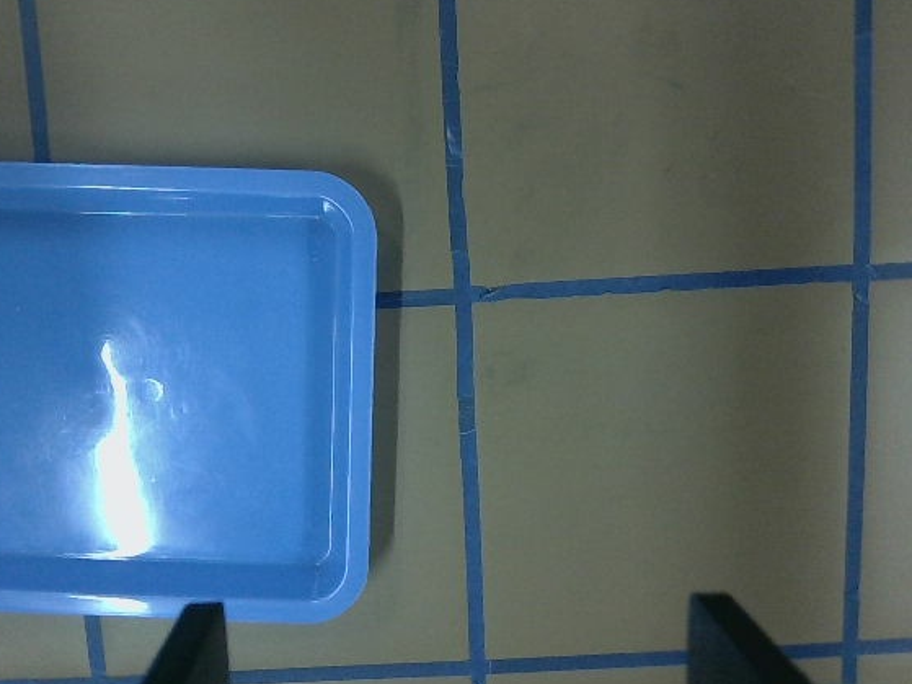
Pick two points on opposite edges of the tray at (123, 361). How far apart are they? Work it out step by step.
Actual size: about 26.3 cm
Edges: (113, 613), (124, 167)
Size in the image = sqrt((124 - 113)^2 + (613 - 167)^2) = 446 px
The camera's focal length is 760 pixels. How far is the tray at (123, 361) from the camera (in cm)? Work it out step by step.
Depth = focal length * actual size / size in the image = 760 * 26.3 / 446 = 44.8 cm
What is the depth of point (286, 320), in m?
0.460
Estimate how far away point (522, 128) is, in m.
0.443
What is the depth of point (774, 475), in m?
0.468
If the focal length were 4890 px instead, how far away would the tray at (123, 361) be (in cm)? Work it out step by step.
Depth = focal length * actual size / size in the image = 4890 * 26.3 / 446 = 288.4 cm
